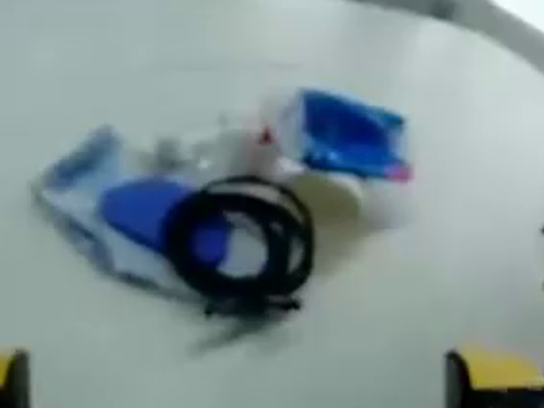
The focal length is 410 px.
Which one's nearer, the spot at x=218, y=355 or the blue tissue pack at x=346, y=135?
The spot at x=218, y=355.
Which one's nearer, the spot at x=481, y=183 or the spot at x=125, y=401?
The spot at x=125, y=401.
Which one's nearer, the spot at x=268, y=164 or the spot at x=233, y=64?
The spot at x=268, y=164.
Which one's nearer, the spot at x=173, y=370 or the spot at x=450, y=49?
The spot at x=173, y=370.
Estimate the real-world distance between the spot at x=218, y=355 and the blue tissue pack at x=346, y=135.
218mm.
